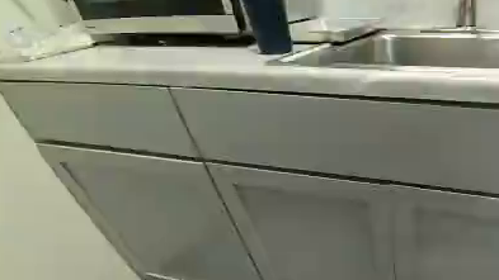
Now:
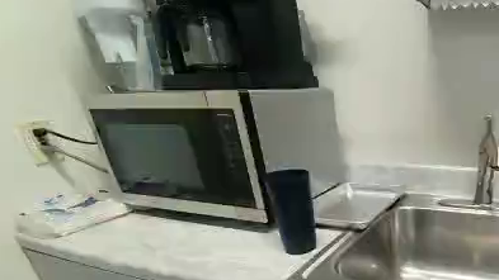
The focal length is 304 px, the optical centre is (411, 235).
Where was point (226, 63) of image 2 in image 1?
out of view
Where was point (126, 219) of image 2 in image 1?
[93, 51]
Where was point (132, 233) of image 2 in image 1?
[101, 56]
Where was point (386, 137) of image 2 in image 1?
out of view
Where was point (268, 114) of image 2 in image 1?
out of view
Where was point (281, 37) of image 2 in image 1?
out of view
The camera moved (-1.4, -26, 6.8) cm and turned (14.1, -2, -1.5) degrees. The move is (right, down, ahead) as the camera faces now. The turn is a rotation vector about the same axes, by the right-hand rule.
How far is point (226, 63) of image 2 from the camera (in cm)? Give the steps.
Match in image 1: out of view, so can't triangulate
Depth ≈ 73.2 cm
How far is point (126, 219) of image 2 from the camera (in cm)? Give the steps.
Match in image 1: (93, 51)
Lens distortion: too large to triangulate
Depth ≈ 83.6 cm
